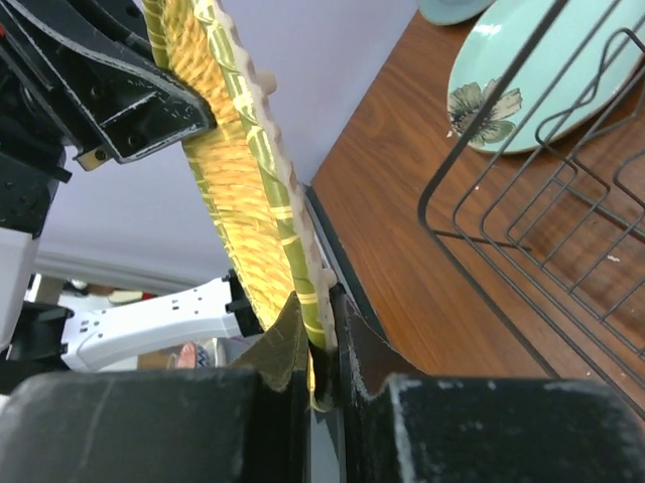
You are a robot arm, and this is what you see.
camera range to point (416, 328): 440 mm
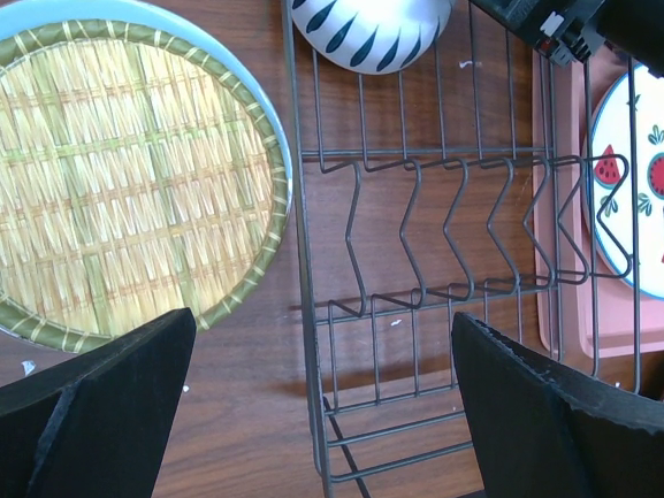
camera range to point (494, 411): 106 mm
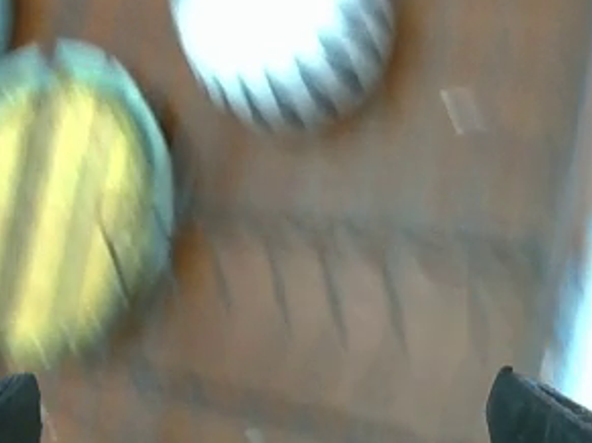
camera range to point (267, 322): 435 mm
